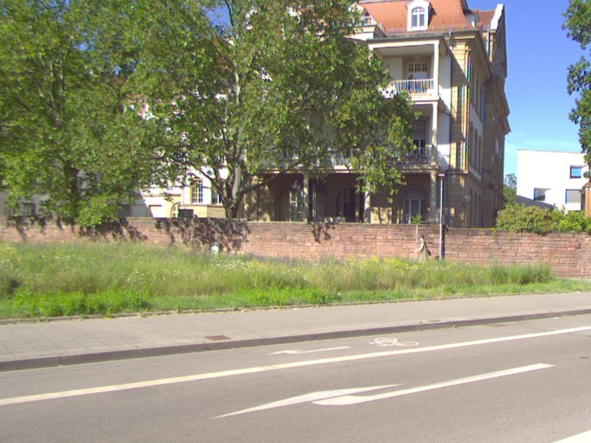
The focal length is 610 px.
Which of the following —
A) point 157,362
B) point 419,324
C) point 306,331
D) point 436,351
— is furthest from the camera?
point 419,324

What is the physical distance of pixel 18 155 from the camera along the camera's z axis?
34718 millimetres

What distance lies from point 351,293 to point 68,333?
24.5ft

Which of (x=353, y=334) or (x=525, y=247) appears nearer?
(x=353, y=334)

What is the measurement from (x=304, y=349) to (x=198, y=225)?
25297 millimetres

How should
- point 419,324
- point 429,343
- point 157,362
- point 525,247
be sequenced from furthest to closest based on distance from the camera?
point 525,247 > point 419,324 > point 429,343 > point 157,362

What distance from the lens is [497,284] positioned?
18.8m

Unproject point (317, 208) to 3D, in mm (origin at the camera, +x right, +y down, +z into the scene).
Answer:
(1640, -895, 43228)

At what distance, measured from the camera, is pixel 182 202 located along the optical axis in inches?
2899

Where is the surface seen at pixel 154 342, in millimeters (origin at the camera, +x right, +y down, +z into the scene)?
(-2038, 1717, 9328)

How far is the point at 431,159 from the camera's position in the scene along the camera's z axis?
42105 mm

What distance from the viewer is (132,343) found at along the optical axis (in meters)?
9.25

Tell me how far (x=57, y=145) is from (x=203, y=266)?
73.9ft

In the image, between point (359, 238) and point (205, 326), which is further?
point (359, 238)

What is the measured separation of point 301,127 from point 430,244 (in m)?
11.2

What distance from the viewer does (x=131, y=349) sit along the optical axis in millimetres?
8923

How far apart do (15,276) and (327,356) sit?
26.0ft

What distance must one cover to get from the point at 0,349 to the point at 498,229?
24.5m

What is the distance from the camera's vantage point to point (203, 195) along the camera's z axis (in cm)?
7083

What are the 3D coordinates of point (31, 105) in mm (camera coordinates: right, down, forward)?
(-15149, -6454, 38803)

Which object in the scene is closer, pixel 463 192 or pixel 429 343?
pixel 429 343

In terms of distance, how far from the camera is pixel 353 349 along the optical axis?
371 inches

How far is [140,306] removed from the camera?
12.2m
